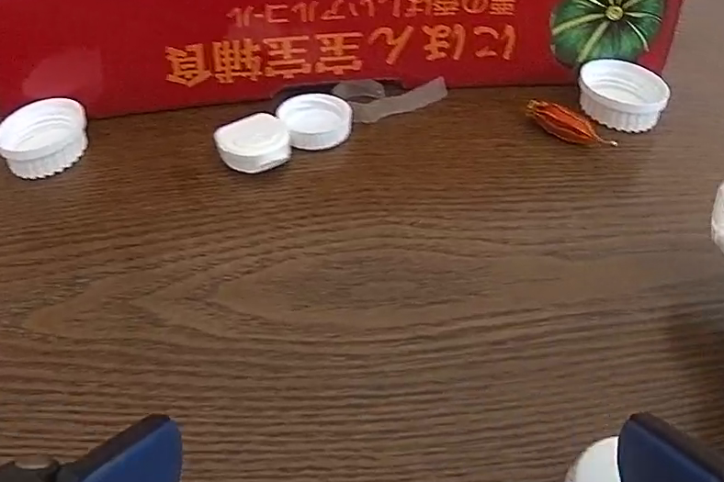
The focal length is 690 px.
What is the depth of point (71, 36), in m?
0.256
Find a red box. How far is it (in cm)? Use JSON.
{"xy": [232, 29], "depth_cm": 26.9}
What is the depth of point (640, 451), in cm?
11.8
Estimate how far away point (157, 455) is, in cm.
11.8
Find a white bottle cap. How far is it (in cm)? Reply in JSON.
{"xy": [254, 145], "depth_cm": 25.4}
